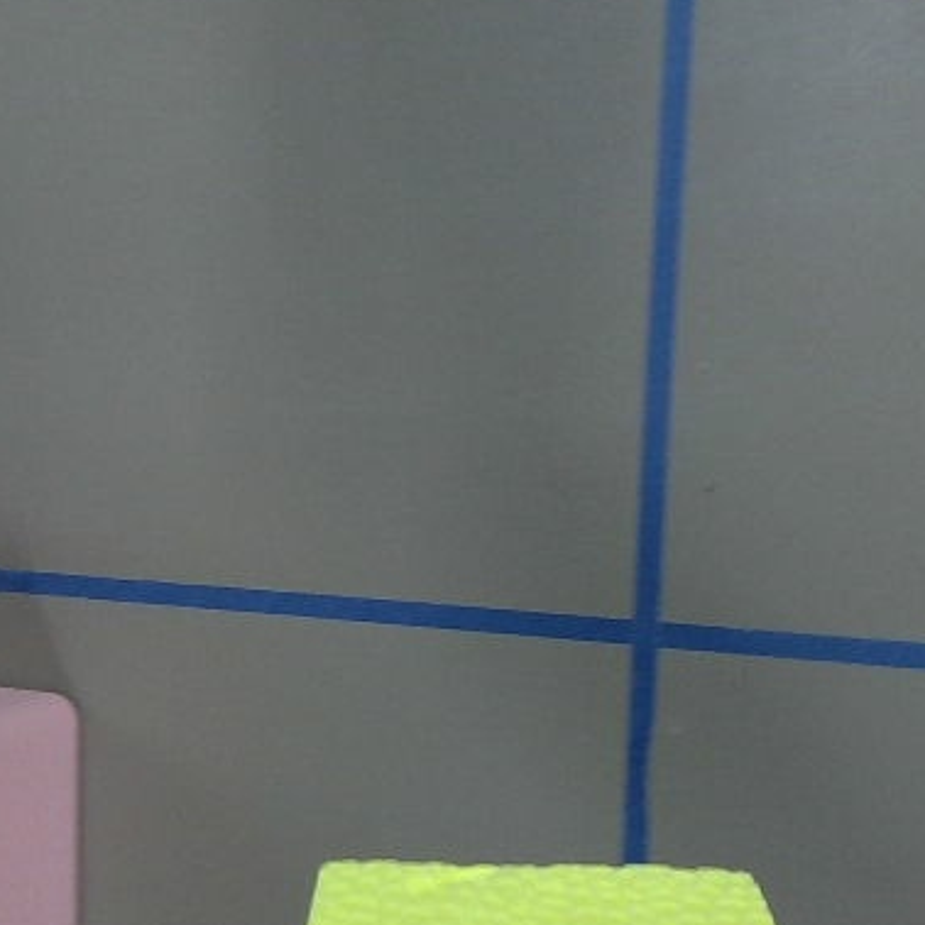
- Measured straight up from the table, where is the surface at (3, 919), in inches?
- It's 2.8 inches up.
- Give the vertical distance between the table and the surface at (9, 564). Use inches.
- Its height is 0.0 inches.
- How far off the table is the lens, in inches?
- The camera is at 17.2 inches.
